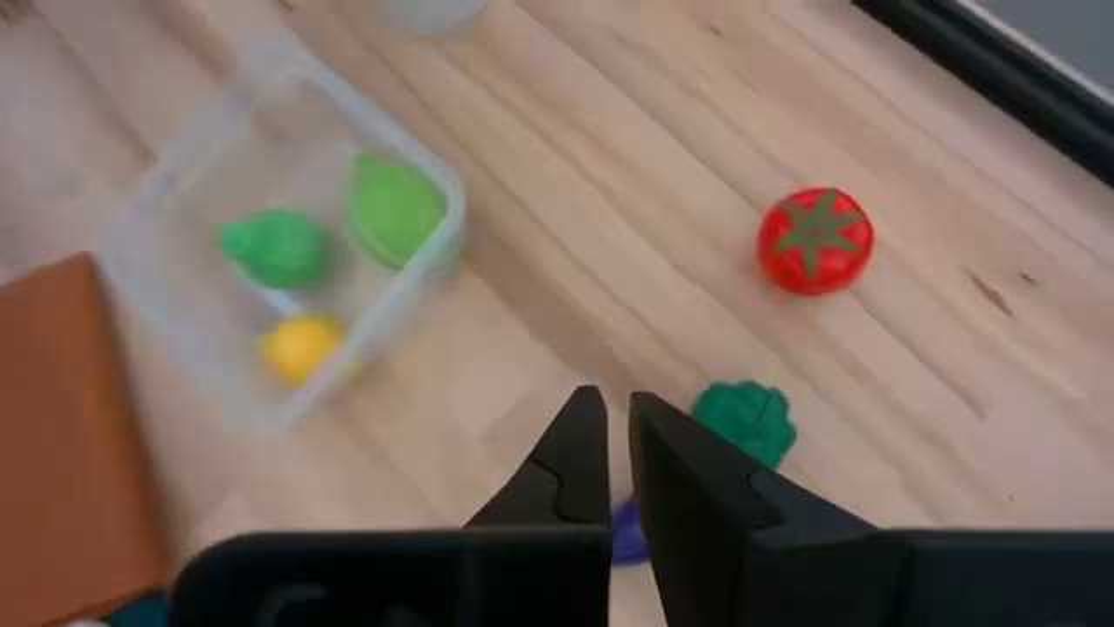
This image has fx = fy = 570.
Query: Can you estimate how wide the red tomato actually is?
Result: Measured across, the red tomato comes to 5.3cm.
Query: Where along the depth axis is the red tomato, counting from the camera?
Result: The range from the camera to the red tomato is 27.4cm.
